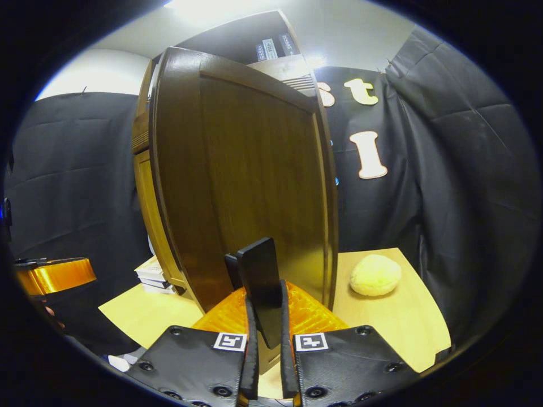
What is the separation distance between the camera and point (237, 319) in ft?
0.28

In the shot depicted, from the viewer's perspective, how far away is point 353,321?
0.36 metres

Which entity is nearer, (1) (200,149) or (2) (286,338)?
(2) (286,338)

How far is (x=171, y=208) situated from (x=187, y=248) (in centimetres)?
3.4

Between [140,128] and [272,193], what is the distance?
1.755ft

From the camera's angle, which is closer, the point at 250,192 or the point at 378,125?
the point at 250,192

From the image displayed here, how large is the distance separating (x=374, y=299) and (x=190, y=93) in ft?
2.16

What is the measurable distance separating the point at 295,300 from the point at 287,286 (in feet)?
0.07

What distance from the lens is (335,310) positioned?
421 millimetres

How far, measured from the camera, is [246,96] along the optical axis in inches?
6.13

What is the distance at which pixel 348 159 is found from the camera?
0.90 m

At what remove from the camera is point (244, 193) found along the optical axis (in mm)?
158

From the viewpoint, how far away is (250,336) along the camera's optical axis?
65 mm

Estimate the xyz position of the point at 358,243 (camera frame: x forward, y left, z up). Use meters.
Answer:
(0.910, -0.489, -0.254)

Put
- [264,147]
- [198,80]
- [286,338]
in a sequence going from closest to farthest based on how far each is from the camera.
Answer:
[286,338] < [198,80] < [264,147]

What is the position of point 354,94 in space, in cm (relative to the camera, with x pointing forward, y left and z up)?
(89.0, -54.2, 81.3)

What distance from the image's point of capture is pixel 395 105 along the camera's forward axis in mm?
789

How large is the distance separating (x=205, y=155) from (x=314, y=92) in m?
0.28

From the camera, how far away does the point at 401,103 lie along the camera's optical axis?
0.74 meters

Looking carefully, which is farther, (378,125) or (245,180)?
(378,125)

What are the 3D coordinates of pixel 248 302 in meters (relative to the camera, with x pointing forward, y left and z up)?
(0.104, 0.015, -0.075)

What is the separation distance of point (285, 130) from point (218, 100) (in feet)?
0.33

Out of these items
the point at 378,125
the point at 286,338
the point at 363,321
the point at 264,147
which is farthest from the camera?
the point at 378,125
